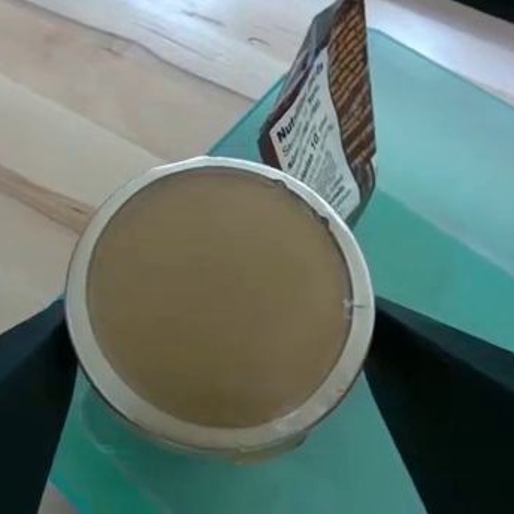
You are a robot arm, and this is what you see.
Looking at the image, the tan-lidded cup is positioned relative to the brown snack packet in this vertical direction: down.
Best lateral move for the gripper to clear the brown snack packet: left.
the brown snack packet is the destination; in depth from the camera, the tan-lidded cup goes farther
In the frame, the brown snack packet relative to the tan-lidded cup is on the right.
